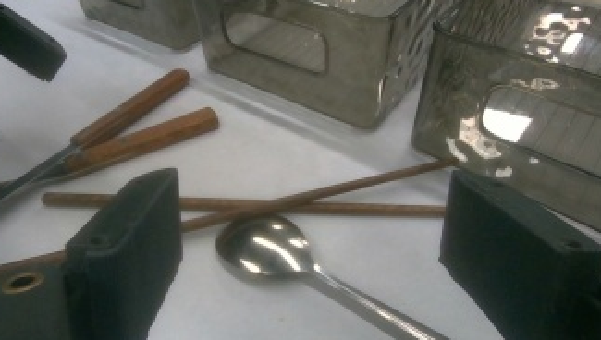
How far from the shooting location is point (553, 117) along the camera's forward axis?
255 mm

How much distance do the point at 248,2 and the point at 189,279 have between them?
166 mm

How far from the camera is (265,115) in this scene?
276 mm

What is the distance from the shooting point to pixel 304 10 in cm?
22.4

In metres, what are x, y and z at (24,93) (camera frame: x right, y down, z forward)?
(-0.222, -0.062, 0.307)

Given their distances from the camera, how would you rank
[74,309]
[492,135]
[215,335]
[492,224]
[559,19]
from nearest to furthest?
[74,309] → [492,224] → [215,335] → [492,135] → [559,19]

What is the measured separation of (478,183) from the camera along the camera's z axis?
95 millimetres

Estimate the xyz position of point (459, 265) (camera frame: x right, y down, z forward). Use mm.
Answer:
(38, 23, 98)

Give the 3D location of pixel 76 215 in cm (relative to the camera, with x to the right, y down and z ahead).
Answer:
(-12.7, 2.6, 22.0)

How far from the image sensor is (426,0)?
0.23 metres

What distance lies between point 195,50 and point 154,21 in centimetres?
4.1

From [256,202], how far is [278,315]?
0.06 metres

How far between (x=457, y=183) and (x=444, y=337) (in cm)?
10.2

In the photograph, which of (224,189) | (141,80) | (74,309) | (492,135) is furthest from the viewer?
(141,80)

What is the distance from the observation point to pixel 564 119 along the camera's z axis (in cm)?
25.3

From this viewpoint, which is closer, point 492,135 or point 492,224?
point 492,224

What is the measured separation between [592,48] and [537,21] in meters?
0.05

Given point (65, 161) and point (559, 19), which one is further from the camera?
point (559, 19)

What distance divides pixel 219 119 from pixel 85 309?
222 mm

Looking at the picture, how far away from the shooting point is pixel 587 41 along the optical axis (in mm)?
325

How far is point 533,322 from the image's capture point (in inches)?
3.02

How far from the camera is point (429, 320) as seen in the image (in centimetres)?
17.7

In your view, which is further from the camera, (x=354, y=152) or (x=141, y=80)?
(x=141, y=80)
